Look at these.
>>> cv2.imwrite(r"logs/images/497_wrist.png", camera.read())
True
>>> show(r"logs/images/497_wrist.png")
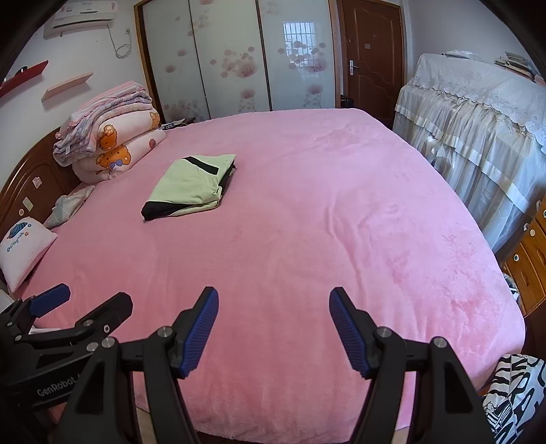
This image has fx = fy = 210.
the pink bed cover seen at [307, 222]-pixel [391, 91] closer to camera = the pink bed cover seen at [307, 222]
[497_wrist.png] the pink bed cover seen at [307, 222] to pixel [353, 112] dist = 1.199 m
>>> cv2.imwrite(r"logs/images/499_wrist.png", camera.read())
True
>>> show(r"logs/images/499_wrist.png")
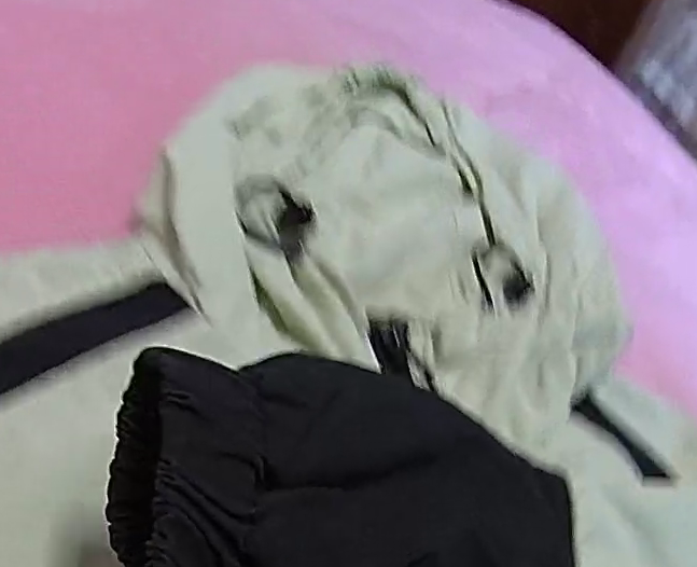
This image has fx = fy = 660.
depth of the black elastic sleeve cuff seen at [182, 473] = 0.112 m
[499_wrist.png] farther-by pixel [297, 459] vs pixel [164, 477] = 0.022 m
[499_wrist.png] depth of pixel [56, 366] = 0.181 m
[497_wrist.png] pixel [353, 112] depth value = 1.191 m
